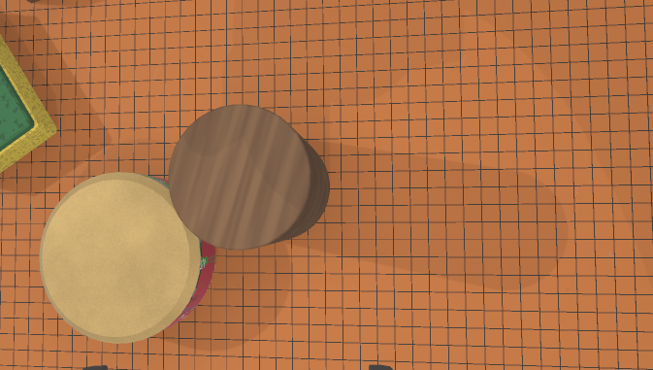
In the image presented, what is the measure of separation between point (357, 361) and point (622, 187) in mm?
157

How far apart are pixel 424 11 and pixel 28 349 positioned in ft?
0.938

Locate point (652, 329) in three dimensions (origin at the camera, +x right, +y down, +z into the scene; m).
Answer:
(0.157, 0.070, 0.285)

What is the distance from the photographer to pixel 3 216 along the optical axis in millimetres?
318

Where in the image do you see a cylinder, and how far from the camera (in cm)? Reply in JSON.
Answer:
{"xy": [246, 179], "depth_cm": 21.8}

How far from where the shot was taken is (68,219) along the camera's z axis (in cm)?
27.8

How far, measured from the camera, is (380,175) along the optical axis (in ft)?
0.985

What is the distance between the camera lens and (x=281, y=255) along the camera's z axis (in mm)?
303

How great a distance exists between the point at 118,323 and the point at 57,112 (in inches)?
5.10

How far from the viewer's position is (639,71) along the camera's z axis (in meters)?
0.292

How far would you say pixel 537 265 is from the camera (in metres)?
0.291

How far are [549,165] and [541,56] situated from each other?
0.181ft

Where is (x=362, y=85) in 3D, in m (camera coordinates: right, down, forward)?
(0.019, -0.052, 0.303)

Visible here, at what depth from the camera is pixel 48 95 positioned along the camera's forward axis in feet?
1.048

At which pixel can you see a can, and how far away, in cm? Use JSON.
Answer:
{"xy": [122, 258], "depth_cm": 27.4}

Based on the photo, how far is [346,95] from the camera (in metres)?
0.304
